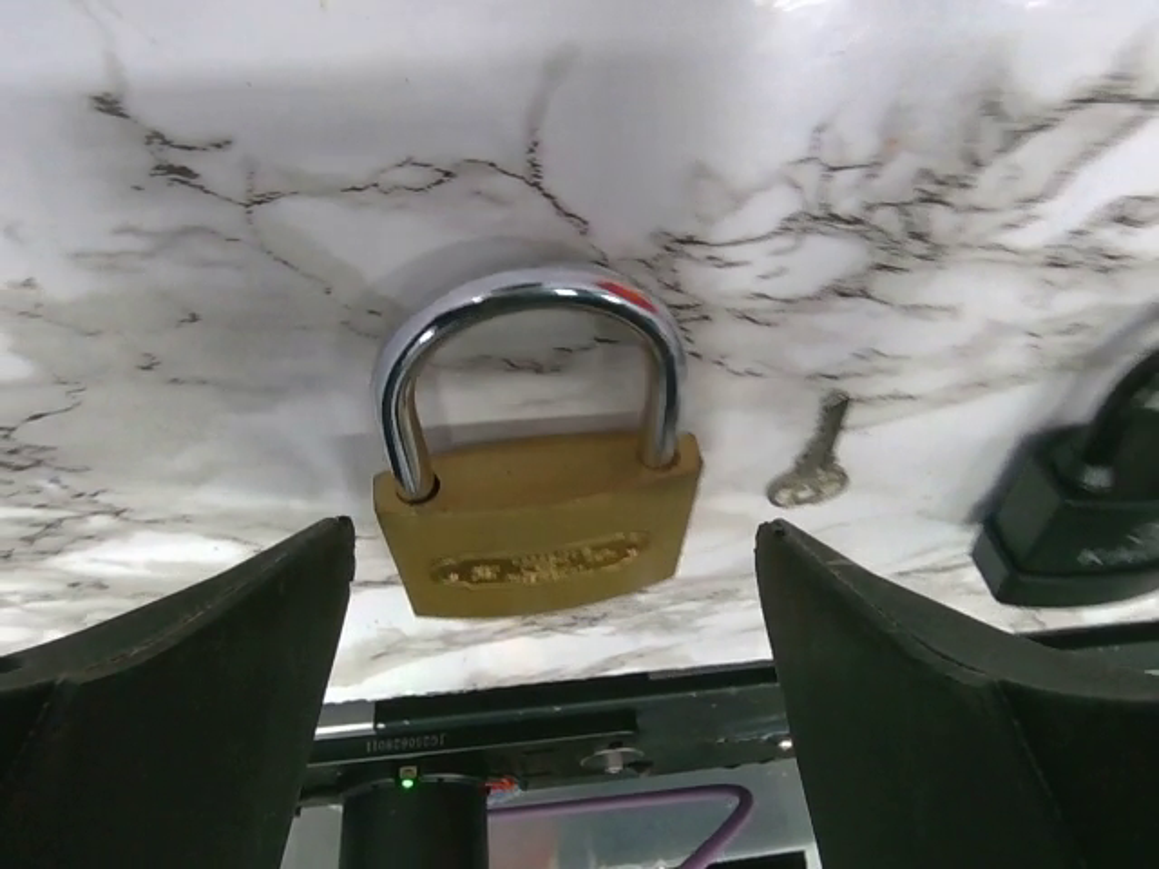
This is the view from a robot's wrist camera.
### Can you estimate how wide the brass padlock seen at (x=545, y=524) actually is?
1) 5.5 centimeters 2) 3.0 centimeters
1) 5.5 centimeters

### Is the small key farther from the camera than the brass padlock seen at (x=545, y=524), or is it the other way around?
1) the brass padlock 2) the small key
2) the small key

